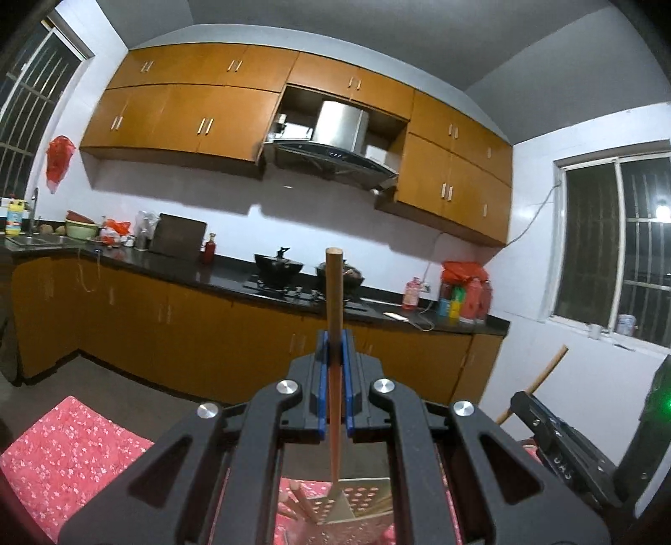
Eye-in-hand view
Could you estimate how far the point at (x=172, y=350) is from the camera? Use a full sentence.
Along the camera's viewing axis, the point at (x=172, y=350) is 1.20 m out.
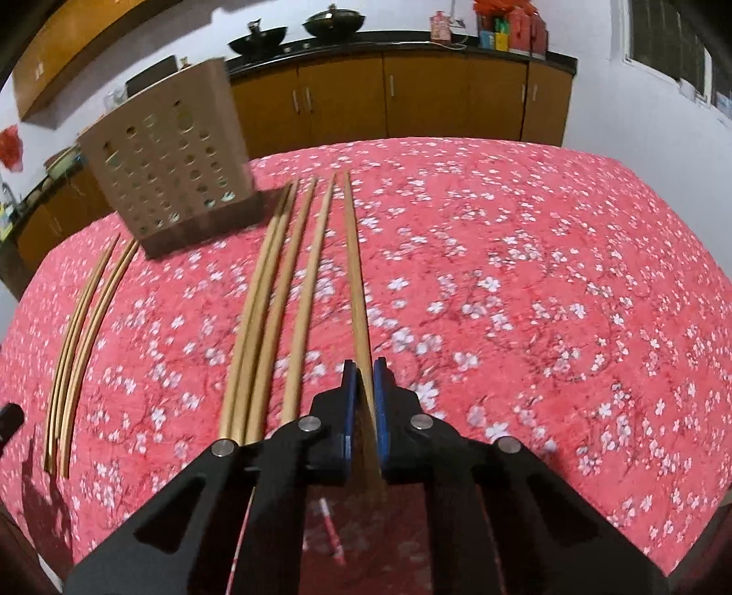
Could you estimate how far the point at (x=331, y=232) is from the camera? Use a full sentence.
Along the camera's viewing axis, the point at (x=331, y=232) is 0.20 m out.
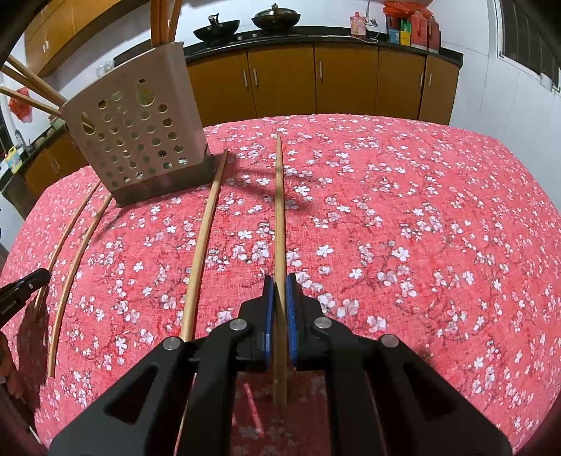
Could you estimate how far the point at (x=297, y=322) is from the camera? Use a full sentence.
Along the camera's viewing axis, the point at (x=297, y=322) is 0.07 m out.
